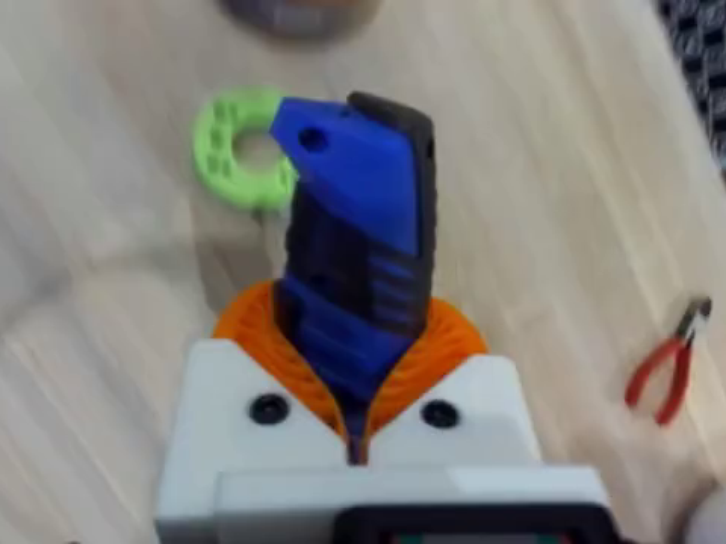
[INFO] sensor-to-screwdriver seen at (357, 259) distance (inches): 6.5
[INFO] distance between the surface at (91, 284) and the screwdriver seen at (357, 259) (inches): 10.8
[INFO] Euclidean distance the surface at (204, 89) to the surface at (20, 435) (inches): 10.6
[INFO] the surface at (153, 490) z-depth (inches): 15.6
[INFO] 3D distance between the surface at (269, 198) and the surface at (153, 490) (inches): 8.9
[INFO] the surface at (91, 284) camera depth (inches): 14.6
